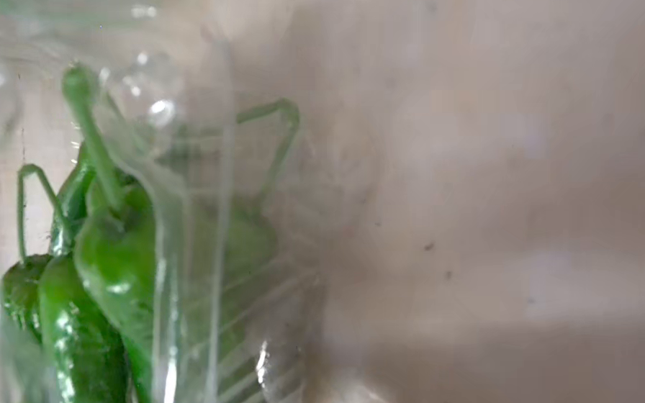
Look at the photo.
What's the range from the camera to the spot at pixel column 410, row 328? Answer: 101 mm
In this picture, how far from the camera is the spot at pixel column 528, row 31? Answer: 84 mm
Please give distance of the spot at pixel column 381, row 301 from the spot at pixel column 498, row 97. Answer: 42 mm
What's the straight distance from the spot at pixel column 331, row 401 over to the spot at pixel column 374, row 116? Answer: 62 mm
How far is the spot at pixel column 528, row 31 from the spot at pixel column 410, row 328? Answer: 53 mm
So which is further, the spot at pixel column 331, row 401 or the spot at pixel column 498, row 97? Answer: the spot at pixel column 331, row 401
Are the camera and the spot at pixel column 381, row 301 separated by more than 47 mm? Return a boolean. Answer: true
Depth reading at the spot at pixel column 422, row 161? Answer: 96 mm
